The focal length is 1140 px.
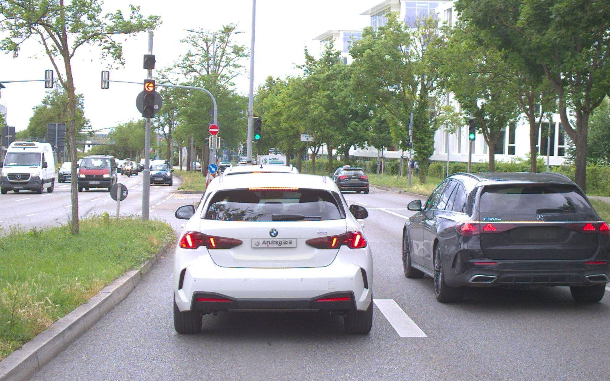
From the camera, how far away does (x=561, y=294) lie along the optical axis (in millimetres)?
11348

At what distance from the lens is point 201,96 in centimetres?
6882

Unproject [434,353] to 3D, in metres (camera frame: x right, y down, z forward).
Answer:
(1.09, 1.37, 9.65)

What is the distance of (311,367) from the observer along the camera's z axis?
28.8 feet

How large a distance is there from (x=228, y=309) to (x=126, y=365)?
47.8 inches

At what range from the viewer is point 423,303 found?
13.1m

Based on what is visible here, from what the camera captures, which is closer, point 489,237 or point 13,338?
point 13,338

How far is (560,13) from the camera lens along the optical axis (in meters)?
22.4

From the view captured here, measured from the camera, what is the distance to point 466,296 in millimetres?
11794

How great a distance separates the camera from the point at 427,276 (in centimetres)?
1512

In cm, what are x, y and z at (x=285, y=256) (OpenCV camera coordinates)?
(-17, 57, 983)

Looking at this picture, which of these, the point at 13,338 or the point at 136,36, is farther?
the point at 136,36

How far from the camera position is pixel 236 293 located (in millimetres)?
9705

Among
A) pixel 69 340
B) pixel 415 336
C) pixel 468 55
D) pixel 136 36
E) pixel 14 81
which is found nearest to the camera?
pixel 69 340

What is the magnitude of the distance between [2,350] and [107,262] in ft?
21.7

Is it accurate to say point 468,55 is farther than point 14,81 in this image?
No

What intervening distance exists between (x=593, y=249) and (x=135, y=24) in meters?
9.86

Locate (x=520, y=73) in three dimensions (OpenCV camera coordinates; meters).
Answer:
(8.02, -4.34, 42.40)

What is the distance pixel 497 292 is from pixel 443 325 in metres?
0.65

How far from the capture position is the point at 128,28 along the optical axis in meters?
18.6

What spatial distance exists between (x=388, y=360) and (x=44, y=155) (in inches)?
2014

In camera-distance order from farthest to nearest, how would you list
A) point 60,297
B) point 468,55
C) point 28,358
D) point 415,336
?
point 468,55
point 60,297
point 415,336
point 28,358

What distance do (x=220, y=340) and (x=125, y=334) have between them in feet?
2.92
